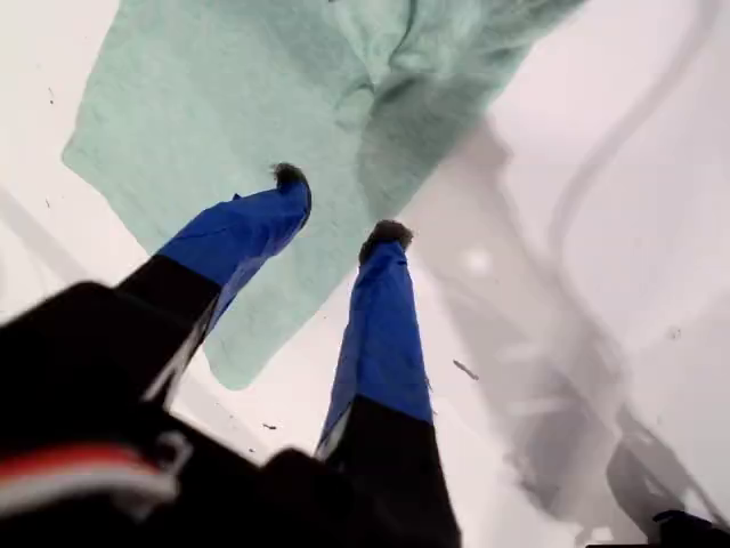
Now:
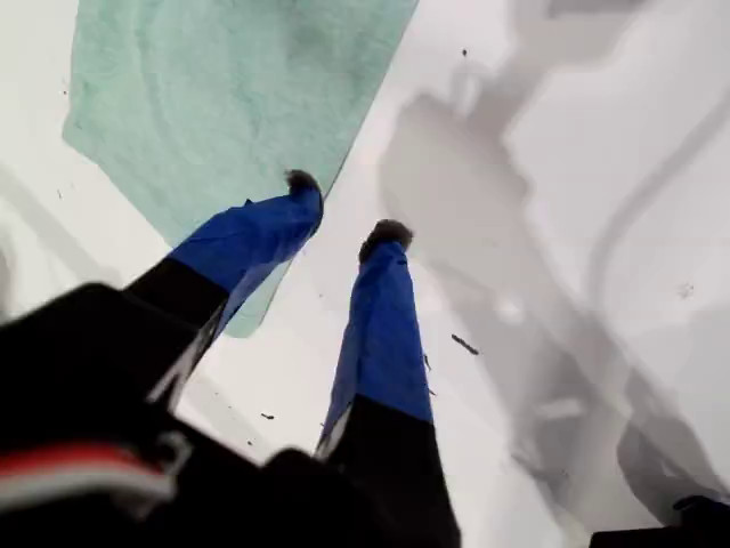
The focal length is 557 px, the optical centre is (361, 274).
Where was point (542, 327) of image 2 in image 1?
[540, 356]
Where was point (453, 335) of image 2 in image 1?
[454, 360]
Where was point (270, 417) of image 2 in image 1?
[272, 427]
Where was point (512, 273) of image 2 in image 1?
[513, 305]
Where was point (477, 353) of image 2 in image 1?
[477, 378]
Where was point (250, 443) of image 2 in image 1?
[251, 450]
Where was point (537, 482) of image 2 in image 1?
[531, 495]
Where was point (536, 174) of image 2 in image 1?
[538, 215]
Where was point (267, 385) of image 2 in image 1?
[269, 398]
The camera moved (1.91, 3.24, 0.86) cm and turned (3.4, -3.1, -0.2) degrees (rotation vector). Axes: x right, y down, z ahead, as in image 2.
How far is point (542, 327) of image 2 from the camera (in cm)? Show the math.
Same point in image 1: (540, 356)
Lens distortion: small
Corrected for the turn = (540, 356) rotated by (-3.4, 3.1, 0.2) degrees = (576, 393)
Shift in y = 393 - 327 = 66 px
Pixels from centre = 393 - 274 = 119 px
Depth = (focal length * move down - pixels from centre * move ahead) / shift = (557 * 3.24 - 119 * 0.86) / 66 = (1804.68 - 102.34) / 66 = 1702.34 / 66 = 25.8 cm
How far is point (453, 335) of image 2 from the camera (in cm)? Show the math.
Same point in image 1: (454, 360)
Lens distortion: small
Corrected for the turn = (454, 360) rotated by (-3.4, 3.1, 0.2) degrees = (486, 396)
Shift in y = 396 - 335 = 61 px
Pixels from centre = 396 - 274 = 122 px
Depth = (focal length * move down - pixels from centre * move ahead) / shift = (557 * 3.24 - 122 * 0.86) / 61 = (1804.68 - 104.92) / 61 = 1699.76 / 61 = 27.9 cm
